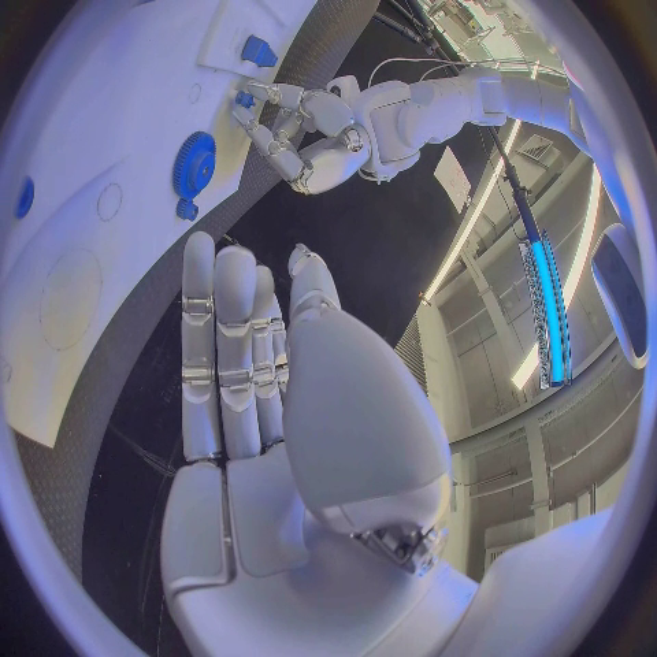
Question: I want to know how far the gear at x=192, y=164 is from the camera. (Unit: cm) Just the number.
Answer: 12.8

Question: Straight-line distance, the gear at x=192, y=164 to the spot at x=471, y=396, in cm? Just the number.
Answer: 295.7

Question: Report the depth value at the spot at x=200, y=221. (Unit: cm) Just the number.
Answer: 22.4

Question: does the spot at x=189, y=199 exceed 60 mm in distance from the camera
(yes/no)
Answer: Yes

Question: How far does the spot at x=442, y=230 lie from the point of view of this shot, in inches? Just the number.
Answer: 36.5

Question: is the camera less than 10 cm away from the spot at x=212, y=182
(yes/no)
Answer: No

